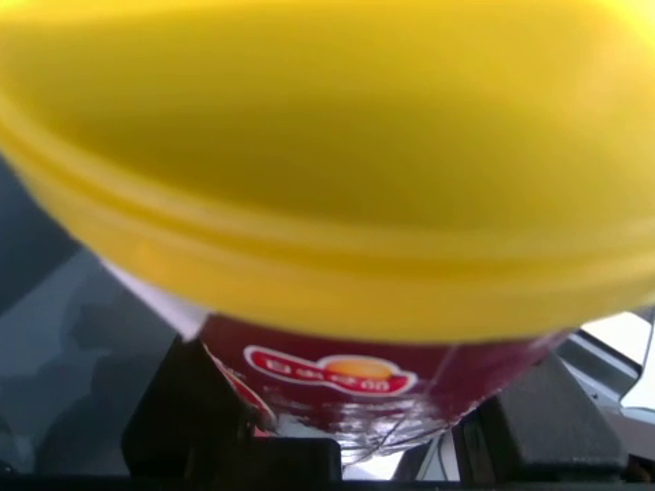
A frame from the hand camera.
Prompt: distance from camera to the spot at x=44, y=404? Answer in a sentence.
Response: Relative to the camera, the spot at x=44, y=404 sits at a depth of 213 millimeters.

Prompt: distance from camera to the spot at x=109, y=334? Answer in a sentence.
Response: Relative to the camera, the spot at x=109, y=334 sits at a depth of 237 millimeters.

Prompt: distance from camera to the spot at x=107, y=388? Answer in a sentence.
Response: Relative to the camera, the spot at x=107, y=388 sits at a depth of 223 millimeters.

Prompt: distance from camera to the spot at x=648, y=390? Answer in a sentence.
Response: Relative to the camera, the spot at x=648, y=390 sits at a depth of 367 millimeters.

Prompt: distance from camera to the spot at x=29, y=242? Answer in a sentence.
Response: Relative to the camera, the spot at x=29, y=242 sits at a depth of 253 millimeters.

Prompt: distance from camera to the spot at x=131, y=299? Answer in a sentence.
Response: Relative to the camera, the spot at x=131, y=299 sits at a depth of 250 millimeters.

